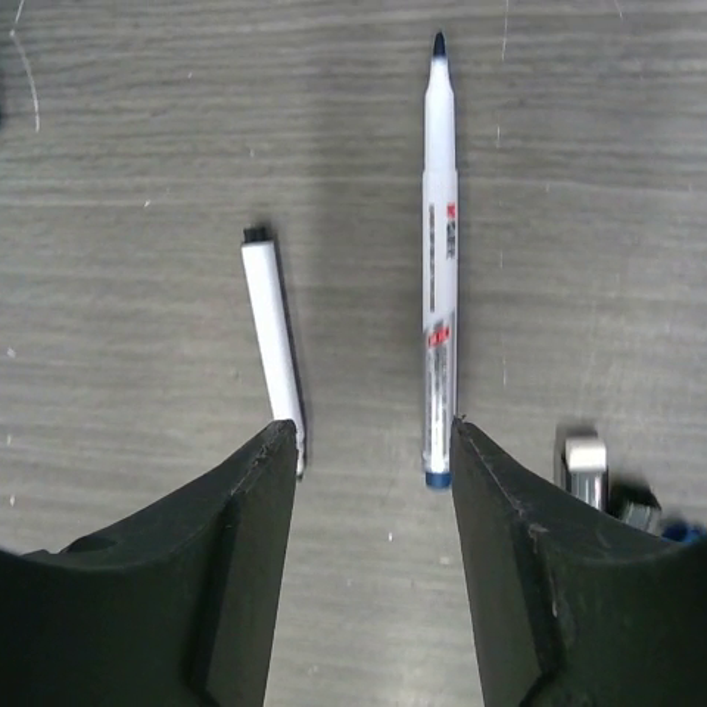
Horizontally, the white pen seen at [438, 99] is offset from the gripper to the right.
The white pen seen at [438, 99] lies at roughly 15.9 cm from the camera.
